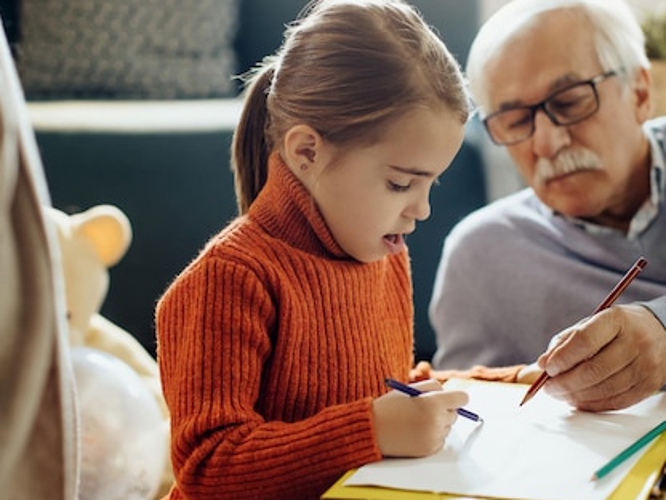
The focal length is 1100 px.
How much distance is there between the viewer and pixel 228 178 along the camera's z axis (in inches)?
91.9

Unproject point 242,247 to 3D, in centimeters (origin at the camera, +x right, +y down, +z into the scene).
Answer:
(-9, 0, 108)

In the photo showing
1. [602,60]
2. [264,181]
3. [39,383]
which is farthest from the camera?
[602,60]

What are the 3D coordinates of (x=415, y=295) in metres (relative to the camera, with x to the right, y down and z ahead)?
(0.17, 0.10, 2.30)

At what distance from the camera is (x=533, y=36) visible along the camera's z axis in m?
1.63

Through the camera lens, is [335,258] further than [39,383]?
Yes

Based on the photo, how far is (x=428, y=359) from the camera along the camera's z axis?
238 centimetres

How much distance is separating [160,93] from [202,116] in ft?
1.18

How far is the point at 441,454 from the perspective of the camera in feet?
3.21

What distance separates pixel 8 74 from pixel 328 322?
1.62 ft

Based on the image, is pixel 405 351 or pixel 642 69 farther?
pixel 642 69

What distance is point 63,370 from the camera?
0.69 meters

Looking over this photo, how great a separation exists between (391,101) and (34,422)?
0.52 meters

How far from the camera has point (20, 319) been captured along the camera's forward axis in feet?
2.11

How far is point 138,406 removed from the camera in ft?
5.61

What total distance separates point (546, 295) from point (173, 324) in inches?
32.9

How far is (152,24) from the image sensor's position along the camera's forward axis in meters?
2.81

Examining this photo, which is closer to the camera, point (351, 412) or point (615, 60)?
point (351, 412)

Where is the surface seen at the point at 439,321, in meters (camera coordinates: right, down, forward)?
(0.18, 0.12, 1.86)

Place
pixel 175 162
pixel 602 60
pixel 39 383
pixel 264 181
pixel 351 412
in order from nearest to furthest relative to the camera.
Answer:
pixel 39 383, pixel 351 412, pixel 264 181, pixel 602 60, pixel 175 162

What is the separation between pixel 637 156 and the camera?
1.68 meters

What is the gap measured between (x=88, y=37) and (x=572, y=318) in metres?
1.61

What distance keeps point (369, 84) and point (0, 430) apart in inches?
22.3
